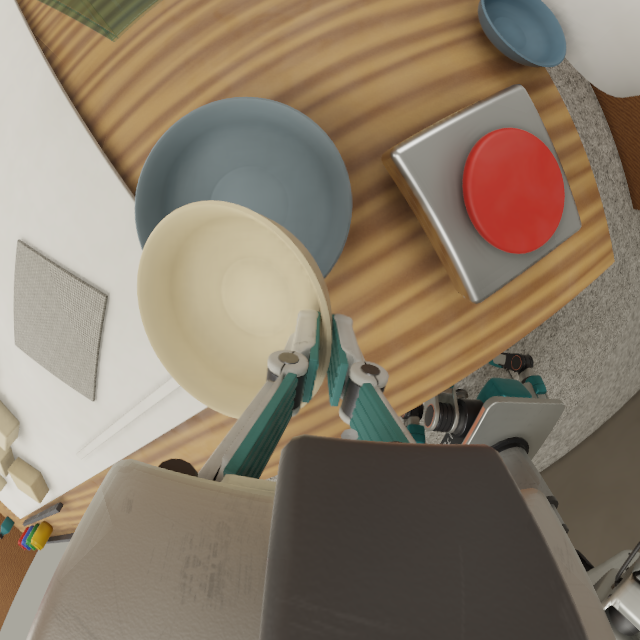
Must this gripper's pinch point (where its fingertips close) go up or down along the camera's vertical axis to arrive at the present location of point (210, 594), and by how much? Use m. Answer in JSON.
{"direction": "down", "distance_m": 0.025}

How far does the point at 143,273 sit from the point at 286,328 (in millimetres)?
106

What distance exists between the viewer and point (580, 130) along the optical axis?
795 millimetres

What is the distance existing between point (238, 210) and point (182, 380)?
0.431ft

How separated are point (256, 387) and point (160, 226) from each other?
126 mm

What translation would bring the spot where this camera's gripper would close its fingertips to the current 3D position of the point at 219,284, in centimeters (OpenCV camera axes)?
(-7.6, -3.9, 4.4)

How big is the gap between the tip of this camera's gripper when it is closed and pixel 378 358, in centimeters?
17.9

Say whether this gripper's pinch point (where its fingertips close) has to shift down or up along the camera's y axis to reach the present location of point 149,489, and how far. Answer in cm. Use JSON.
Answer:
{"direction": "down", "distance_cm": 1.6}

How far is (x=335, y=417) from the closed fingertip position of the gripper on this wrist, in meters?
0.227

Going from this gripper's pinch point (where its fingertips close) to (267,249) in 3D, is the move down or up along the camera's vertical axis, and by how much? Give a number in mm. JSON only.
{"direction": "up", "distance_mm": 58}

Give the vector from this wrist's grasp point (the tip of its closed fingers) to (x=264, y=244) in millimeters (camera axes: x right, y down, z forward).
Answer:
(-37, -60, 15)

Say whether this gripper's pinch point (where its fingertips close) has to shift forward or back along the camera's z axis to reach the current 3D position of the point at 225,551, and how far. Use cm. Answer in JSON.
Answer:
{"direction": "back", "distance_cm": 13.7}

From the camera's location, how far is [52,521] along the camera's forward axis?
613mm

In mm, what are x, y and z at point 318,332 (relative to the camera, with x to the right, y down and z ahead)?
(-1, 6, 155)

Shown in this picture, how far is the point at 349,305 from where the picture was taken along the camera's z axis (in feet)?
1.024

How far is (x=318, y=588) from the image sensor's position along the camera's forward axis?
0.70 inches

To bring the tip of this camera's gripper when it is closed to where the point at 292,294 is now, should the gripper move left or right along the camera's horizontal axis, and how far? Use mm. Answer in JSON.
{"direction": "left", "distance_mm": 20}

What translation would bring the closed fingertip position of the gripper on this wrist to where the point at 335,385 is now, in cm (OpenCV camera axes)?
(0.5, 1.7, -3.8)

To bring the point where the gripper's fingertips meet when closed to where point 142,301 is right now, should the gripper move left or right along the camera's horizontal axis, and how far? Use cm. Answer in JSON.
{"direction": "left", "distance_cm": 12.4}

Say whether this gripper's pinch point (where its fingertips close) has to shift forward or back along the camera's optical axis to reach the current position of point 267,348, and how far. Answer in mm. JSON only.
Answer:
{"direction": "forward", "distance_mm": 48}
